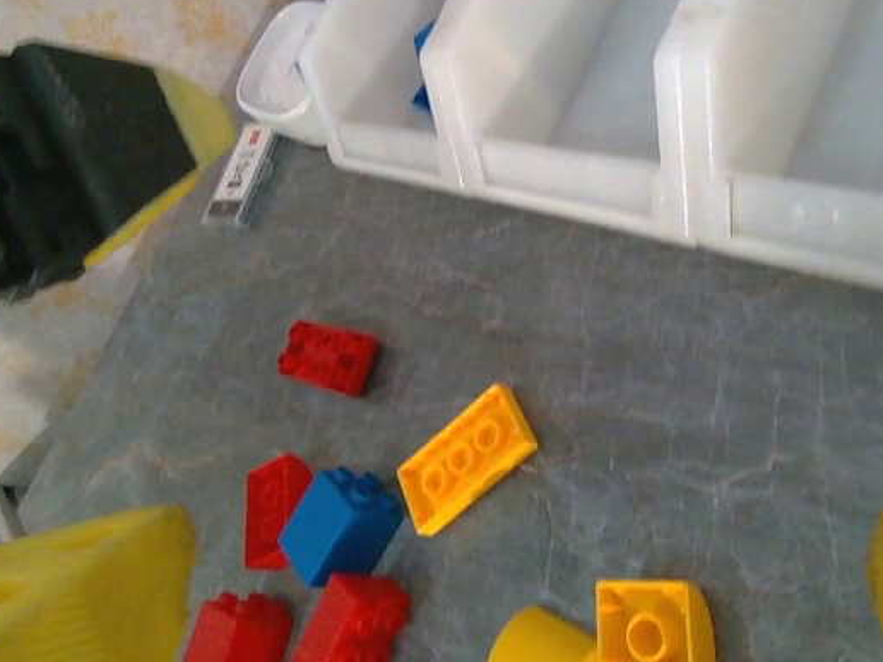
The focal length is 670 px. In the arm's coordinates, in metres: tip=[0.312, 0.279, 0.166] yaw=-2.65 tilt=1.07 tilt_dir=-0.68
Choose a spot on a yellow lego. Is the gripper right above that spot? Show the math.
Yellow lego: pixel (656, 644)
Spot straight below the gripper: (816, 593)
Offset right in the picture ≈ -0.046 m
Offset up in the picture ≈ -0.013 m
Picture right, in the arm's axes = (cos(yaw), sin(yaw)) = (cos(-2.65), sin(-2.65)) = (-0.882, -0.472)
Picture up, in the arm's axes = (-sin(yaw), cos(yaw)) = (0.472, -0.882)
Move = offset right × picture right + offset up × picture up = -0.046 × (-0.882, -0.472) + (-0.013) × (0.472, -0.882) = (0.034, 0.033) m
Target = tip + move = (0.312, 0.279) + (0.034, 0.033) = (0.346, 0.312) m
Distance to move = √(0.034² + 0.033²) = 0.047 m
Lined up (within 0.02 m)? 0.047 ≥ 0.02, so no
